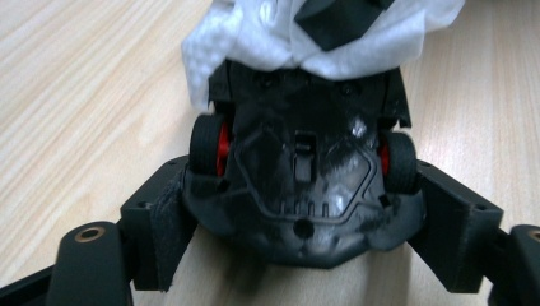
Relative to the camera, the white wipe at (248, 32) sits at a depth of 0.072 m.
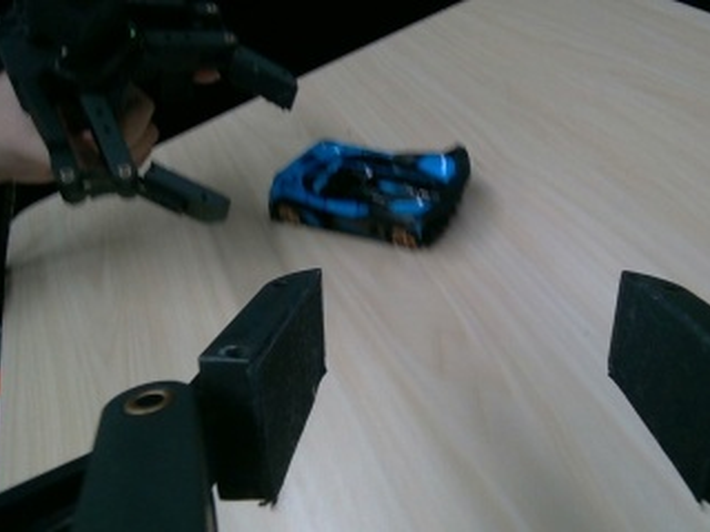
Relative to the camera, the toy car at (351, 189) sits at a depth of 0.319 m.
